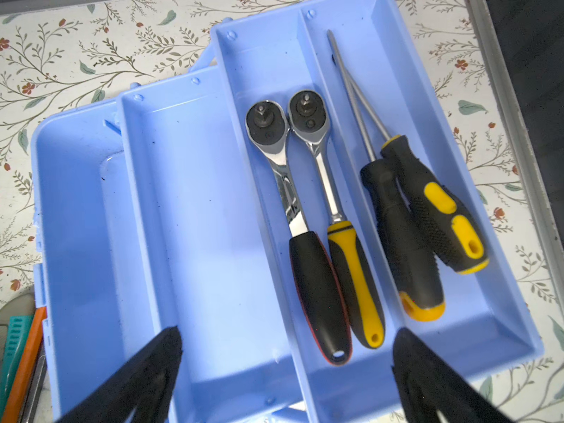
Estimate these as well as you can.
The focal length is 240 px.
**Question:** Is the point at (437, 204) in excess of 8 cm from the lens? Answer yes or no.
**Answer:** yes

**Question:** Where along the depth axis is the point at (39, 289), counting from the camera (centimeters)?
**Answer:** 18.8

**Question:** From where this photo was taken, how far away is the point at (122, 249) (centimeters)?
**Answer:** 26.1

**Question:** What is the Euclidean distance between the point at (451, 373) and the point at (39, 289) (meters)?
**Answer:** 0.265

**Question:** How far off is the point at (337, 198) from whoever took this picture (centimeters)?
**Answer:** 14.2

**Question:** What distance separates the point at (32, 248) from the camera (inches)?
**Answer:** 10.6

